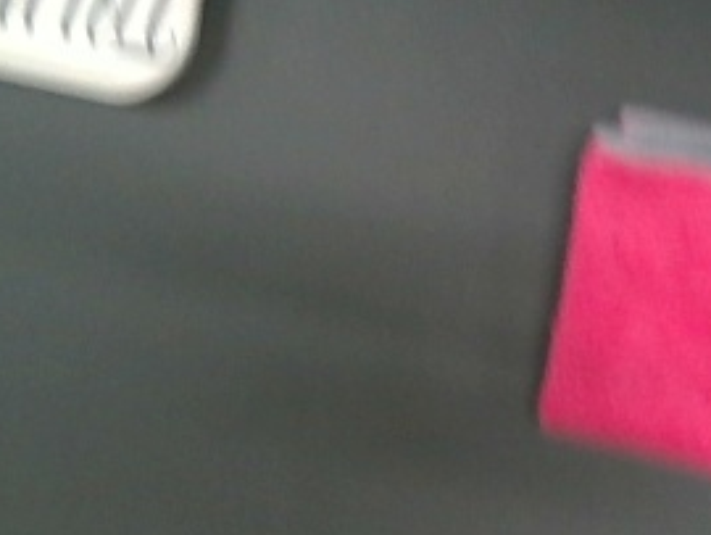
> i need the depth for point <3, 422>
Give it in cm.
Along the camera's viewing axis, point <3, 422> is 49.0 centimeters out.
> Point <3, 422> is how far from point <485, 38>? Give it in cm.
Taking depth into account, point <485, 38> and point <3, 422> are 27.7 centimeters apart.
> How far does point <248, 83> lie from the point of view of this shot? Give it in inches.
Seen from the camera, point <248, 83> lies at a depth of 16.8 inches.
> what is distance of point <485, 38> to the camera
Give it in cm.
The camera sees point <485, 38> at a depth of 38.9 centimeters.
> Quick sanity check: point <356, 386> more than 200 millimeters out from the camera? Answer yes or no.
yes
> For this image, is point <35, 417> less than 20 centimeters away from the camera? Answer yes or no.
no
